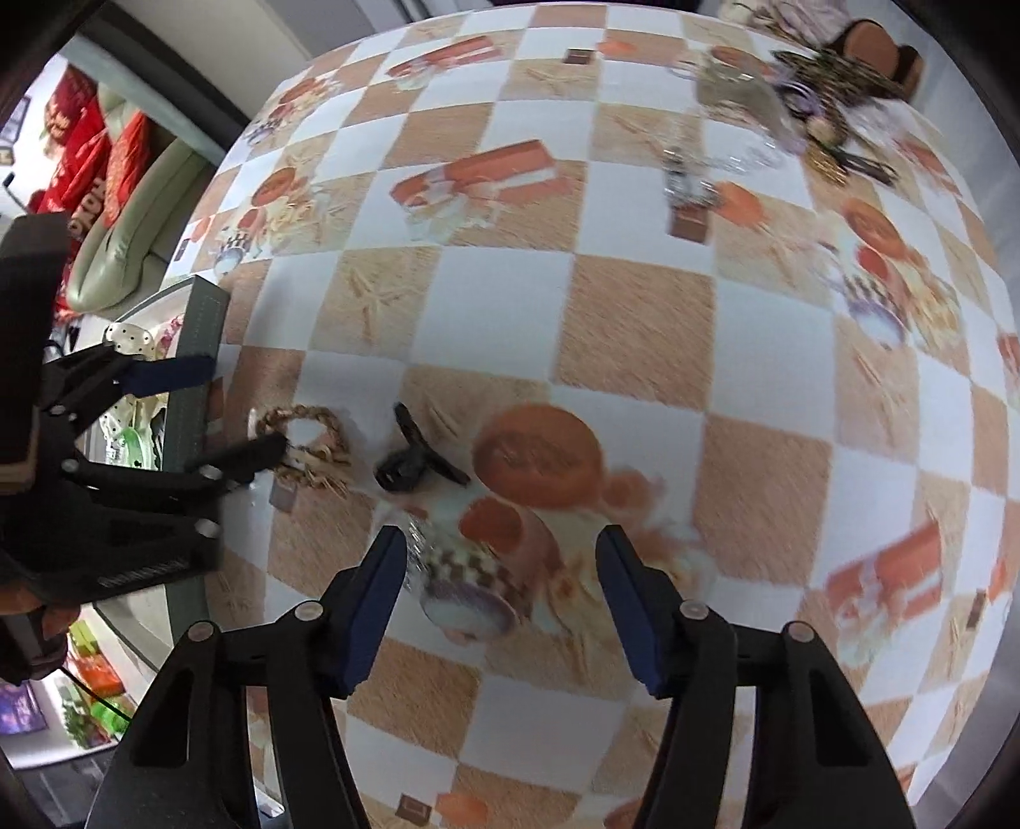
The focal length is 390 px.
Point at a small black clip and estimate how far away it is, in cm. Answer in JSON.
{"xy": [401, 470], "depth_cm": 15.6}
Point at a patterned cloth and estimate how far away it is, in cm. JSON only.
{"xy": [437, 222], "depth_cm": 18.6}
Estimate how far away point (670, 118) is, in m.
0.162
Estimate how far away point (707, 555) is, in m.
0.137
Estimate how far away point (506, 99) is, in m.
0.189
